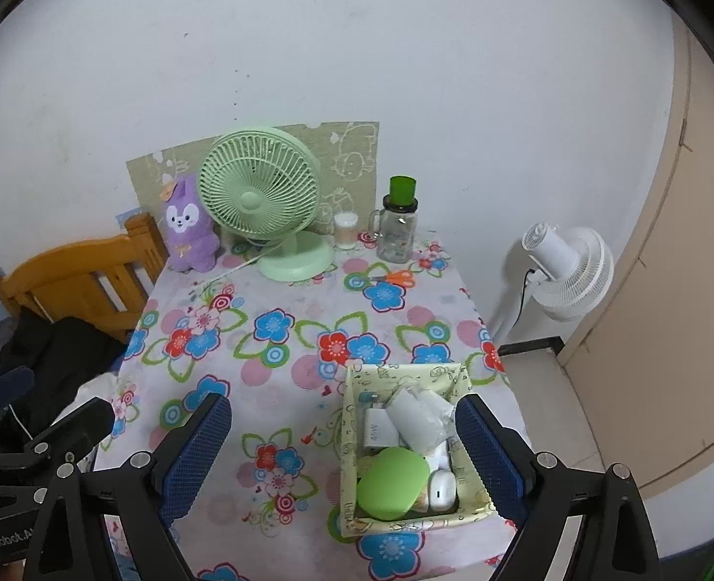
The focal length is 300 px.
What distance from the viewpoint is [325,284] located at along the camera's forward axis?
0.608m

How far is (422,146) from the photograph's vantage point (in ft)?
2.055

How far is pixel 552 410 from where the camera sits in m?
1.102

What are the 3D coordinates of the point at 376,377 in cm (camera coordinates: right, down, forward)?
(2.4, 10.7, 36.2)

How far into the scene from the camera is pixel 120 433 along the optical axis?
342 mm

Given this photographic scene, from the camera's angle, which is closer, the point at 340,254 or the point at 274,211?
the point at 274,211

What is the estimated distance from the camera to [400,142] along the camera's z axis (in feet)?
2.023

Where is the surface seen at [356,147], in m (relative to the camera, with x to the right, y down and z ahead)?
(0.002, -0.319, 0.615)

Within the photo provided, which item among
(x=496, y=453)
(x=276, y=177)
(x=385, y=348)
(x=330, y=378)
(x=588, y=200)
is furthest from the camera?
(x=588, y=200)

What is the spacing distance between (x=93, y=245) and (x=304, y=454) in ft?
2.544

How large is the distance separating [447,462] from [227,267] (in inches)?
23.68

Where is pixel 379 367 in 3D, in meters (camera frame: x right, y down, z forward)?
(0.027, 0.093, 0.355)

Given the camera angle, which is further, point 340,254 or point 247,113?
point 340,254

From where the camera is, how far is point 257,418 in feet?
1.294

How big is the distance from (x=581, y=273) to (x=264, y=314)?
77.8cm

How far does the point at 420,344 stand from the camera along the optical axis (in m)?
0.500

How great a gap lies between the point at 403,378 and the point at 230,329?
33.3 centimetres

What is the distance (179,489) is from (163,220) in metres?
0.769

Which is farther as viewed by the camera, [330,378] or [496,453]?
[330,378]

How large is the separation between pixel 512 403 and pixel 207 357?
1.726 feet

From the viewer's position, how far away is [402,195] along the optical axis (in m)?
0.564

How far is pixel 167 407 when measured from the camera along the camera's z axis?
39.3 cm

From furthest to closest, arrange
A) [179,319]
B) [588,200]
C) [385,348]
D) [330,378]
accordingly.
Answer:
[588,200] → [179,319] → [385,348] → [330,378]
